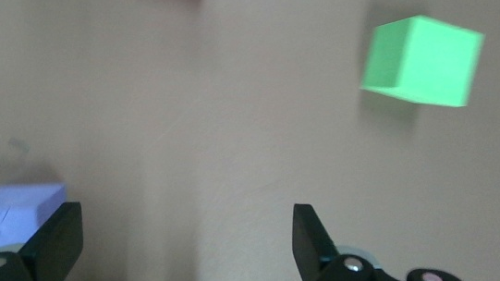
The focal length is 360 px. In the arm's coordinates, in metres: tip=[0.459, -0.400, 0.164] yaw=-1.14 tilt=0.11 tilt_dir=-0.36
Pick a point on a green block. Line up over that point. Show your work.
Green block: at (423, 57)
Going straight down, the gripper lands at: (184, 154)
Offset right in the image ≈ 0.195 m
Offset up in the image ≈ 0.083 m
Image right, in the arm's axes = (cos(yaw), sin(yaw)) = (cos(-1.14), sin(-1.14)) = (0.418, -0.909)
Image up, in the arm's axes = (-sin(yaw), cos(yaw)) = (0.909, 0.418)
Move = offset right × image right + offset up × image up = 0.195 × (0.418, -0.909) + 0.083 × (0.909, 0.418) = (0.157, -0.143) m
Target = tip + move = (0.459, -0.400) + (0.157, -0.143) = (0.616, -0.543) m
Length of the move = √(0.157² + (-0.143)²) = 0.212 m
Already lined up (within 0.02 m)? 0.212 ≥ 0.02, so no
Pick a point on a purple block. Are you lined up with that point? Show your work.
Purple block: at (8, 214)
Going straight down, the gripper lands at: (184, 154)
Offset right in the image ≈ -0.134 m
Offset up in the image ≈ -0.031 m
Image right, in the arm's axes = (cos(yaw), sin(yaw)) = (cos(-1.14), sin(-1.14)) = (0.418, -0.909)
Image up, in the arm's axes = (-sin(yaw), cos(yaw)) = (0.909, 0.418)
Move = offset right × image right + offset up × image up = -0.134 × (0.418, -0.909) + (-0.031) × (0.909, 0.418) = (-0.084, 0.109) m
Target = tip + move = (0.459, -0.400) + (-0.084, 0.109) = (0.375, -0.291) m
Length of the move = √((-0.084)² + 0.109²) = 0.138 m
Lined up (within 0.02 m)? 0.138 ≥ 0.02, so no
